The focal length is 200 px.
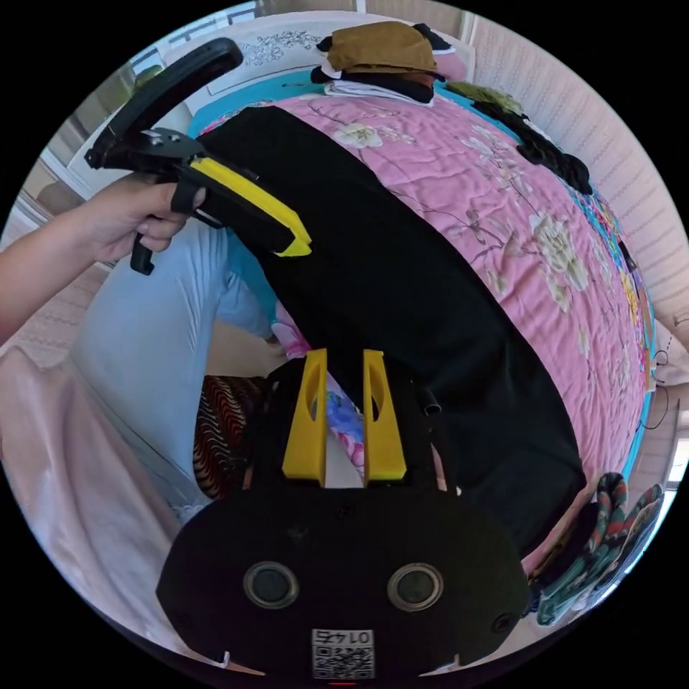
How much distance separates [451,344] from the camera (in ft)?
0.54

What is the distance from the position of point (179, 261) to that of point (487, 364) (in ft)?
1.16

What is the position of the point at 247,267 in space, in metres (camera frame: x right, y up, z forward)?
(-0.139, 0.118, 0.245)

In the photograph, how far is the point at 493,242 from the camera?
18.3cm

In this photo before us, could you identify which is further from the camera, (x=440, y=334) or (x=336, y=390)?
(x=336, y=390)

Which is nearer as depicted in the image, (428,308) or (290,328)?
(428,308)

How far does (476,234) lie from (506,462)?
0.839 ft

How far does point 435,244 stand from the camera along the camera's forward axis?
17.3cm

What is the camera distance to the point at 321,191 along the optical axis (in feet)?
0.58

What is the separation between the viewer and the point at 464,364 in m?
0.16

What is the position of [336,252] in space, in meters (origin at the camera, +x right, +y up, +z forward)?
(-0.010, 0.094, 0.176)

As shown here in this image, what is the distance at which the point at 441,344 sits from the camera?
16.4 cm

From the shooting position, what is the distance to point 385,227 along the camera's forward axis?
174mm

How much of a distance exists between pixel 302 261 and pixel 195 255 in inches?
5.97

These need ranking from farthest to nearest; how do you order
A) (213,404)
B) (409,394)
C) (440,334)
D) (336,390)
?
(213,404), (336,390), (440,334), (409,394)

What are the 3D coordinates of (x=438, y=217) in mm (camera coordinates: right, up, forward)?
(104, 152, 184)

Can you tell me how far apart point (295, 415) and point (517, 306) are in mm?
244

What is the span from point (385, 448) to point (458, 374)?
0.13 meters

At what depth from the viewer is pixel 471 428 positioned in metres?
0.16

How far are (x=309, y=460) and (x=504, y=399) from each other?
0.631 feet

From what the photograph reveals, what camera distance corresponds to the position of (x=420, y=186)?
0.19m

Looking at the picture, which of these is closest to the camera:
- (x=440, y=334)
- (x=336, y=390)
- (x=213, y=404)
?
(x=440, y=334)

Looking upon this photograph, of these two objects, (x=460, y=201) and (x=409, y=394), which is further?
(x=460, y=201)
